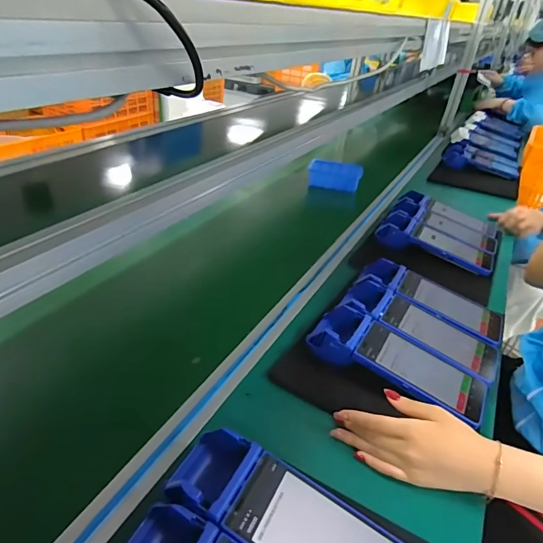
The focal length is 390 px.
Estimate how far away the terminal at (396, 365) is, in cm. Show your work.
Opposite edges: (318, 322), (482, 412)
Physical size ≈ 25.0 cm
Size in pixels = √((482 - 318)² + (412 - 322)²) = 187 px
Depth = focal length × physical size / size in pixels = 390 × 25.0 / 187 = 52.1 cm
